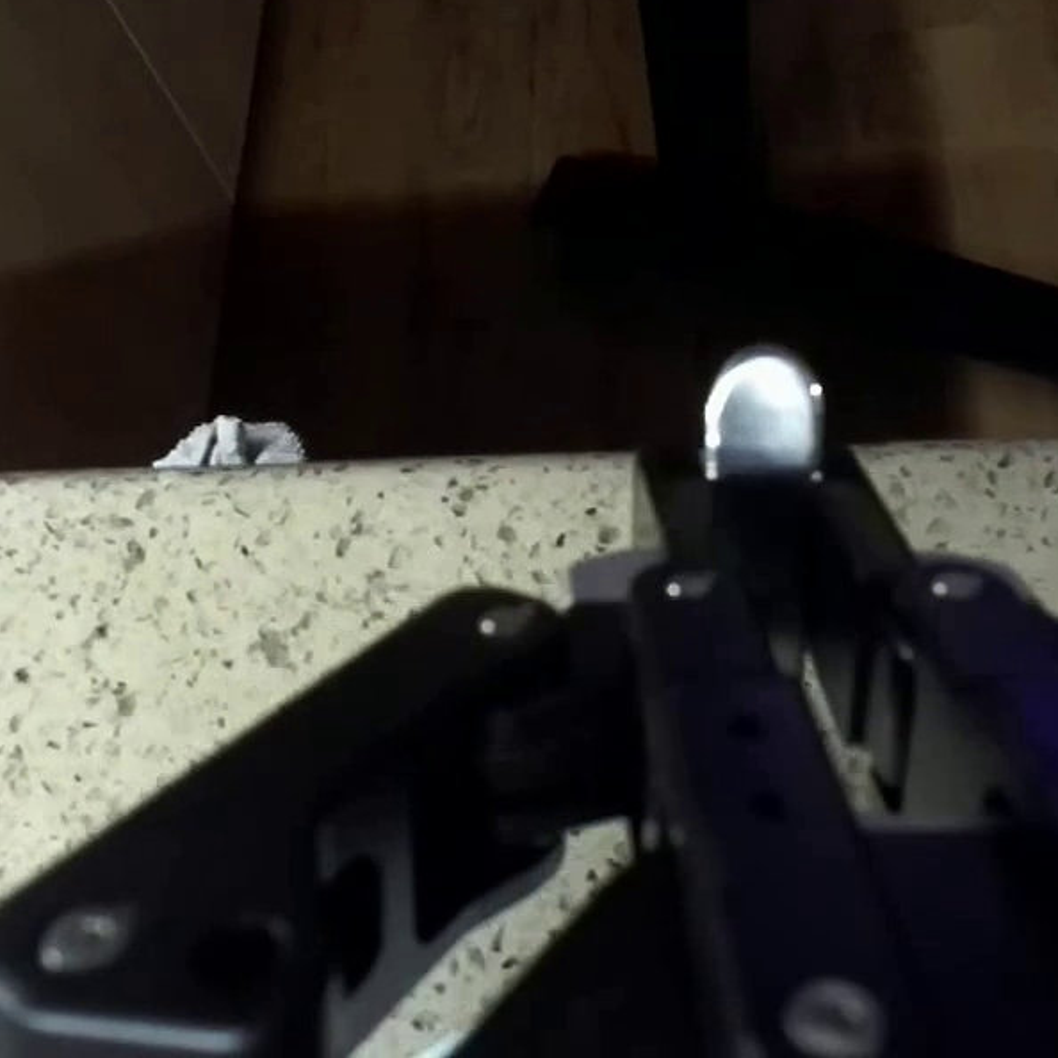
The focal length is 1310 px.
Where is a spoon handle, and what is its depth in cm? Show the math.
Location: (763, 415)
Opposite edges: (763, 346), (763, 474)
Size in pixels = 474 - 346 = 128 px
Actual size ≈ 1.6 cm
Depth = focal length · actual size / size in pixels = 1310 · 1.6 / 128 = 16.4 cm
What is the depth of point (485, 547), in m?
0.280
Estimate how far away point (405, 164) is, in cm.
135.5
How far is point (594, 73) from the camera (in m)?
1.377
